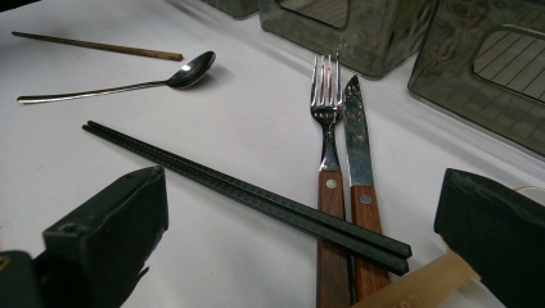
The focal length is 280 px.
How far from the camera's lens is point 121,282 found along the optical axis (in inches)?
2.53

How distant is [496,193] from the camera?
0.07 m

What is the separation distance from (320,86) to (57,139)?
210 mm

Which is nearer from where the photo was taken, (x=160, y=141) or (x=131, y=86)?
(x=160, y=141)

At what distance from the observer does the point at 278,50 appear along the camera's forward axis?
0.27 metres

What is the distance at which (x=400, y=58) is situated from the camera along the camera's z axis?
0.737ft

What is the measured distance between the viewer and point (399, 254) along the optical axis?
119mm

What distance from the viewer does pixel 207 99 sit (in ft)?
0.75

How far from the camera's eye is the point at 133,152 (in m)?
0.19

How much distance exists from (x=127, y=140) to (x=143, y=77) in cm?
9.0

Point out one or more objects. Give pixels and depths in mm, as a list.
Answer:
- fork (328,128): 188 mm
- tan-handled utensil (418,282): 107 mm
- metal spoon (185,71): 238 mm

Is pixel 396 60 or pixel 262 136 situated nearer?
pixel 262 136

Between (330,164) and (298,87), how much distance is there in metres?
0.09

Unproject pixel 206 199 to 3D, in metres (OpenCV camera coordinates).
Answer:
(-0.039, 0.027, 0.166)

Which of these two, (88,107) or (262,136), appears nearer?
(262,136)

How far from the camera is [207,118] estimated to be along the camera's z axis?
21.3cm

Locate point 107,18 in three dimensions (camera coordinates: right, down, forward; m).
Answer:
(-0.215, -0.177, 0.362)

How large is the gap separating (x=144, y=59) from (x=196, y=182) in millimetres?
177
